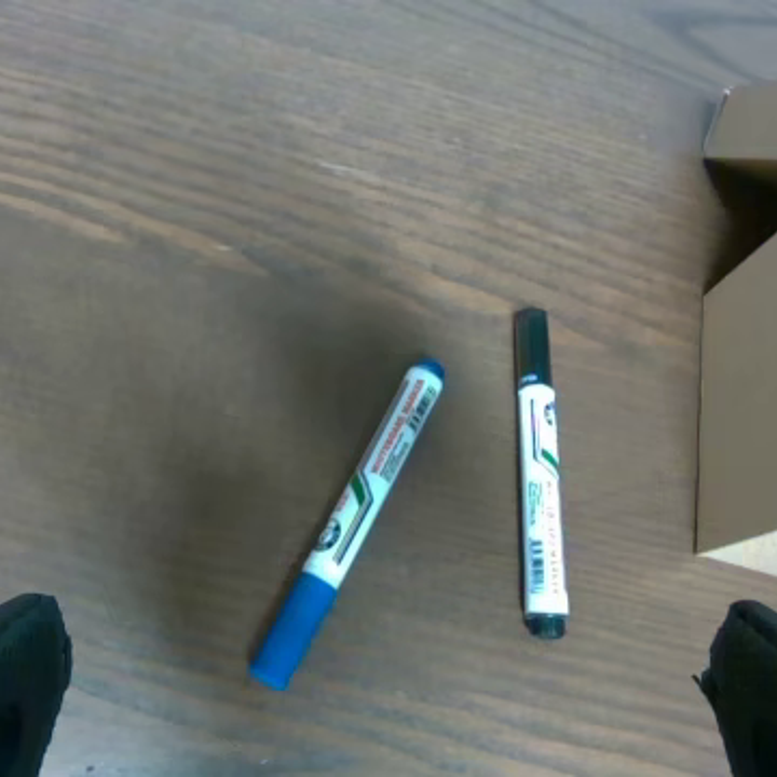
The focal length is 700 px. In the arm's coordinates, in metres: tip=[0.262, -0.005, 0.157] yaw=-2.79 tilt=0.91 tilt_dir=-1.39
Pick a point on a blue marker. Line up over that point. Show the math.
Blue marker: pixel (305, 607)
Spot straight below the gripper: (284, 683)
Error right in the picture ≈ 0.006 m
Error up in the picture ≈ 0.025 m
Picture right, in the arm's axes = (cos(yaw), sin(yaw)) = (cos(-2.79), sin(-2.79)) = (-0.939, -0.344)
Picture up, in the arm's axes = (-sin(yaw), cos(yaw)) = (0.344, -0.939)
Move = error right × picture right + error up × picture up = 0.006 × (-0.939, -0.344) + 0.025 × (0.344, -0.939) = (0.003, -0.026) m
New position = tip + move = (0.262, -0.005) + (0.003, -0.026) = (0.265, -0.031) m
Length of the move = √(0.003² + (-0.026)²) = 0.026 m
Lined up already (within 0.02 m)? 0.026 ≥ 0.02, so no
